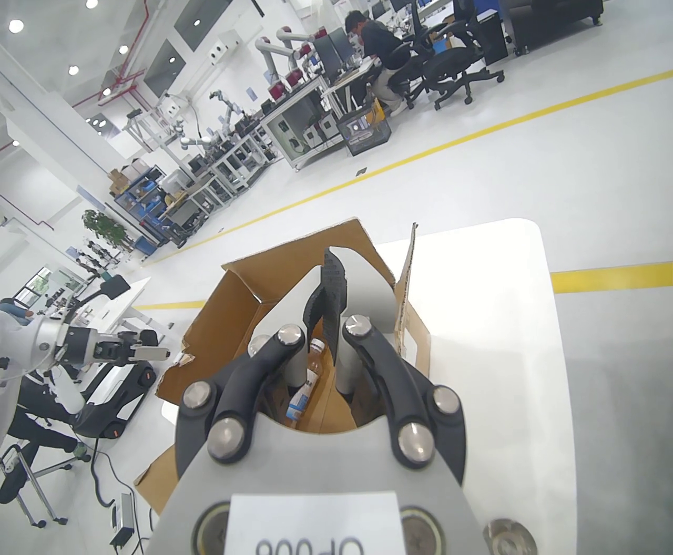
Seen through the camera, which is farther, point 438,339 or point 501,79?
point 501,79

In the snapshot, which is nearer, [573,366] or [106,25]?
[573,366]

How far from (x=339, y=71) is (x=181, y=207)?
13.243 ft

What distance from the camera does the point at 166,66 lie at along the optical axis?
221.15 inches

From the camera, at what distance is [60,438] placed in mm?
1882

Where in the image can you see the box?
[231,294]

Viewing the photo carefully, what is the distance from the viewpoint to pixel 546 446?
28.1 cm

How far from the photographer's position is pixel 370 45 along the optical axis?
105.83 inches

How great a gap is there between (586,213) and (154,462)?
5.530ft

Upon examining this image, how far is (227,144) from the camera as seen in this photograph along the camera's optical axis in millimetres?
4983

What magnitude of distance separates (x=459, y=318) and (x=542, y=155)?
1.652 meters

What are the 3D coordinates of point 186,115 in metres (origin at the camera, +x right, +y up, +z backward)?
(-3.159, 3.569, -5.540)

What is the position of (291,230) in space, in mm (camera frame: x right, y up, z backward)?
(-381, 437, -2695)

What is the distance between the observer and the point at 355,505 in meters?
0.047

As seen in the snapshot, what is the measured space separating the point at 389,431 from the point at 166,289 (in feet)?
14.631

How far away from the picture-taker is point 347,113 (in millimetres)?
2863

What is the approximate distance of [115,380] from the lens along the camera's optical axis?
1.954 metres

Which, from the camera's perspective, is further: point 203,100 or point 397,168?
point 203,100
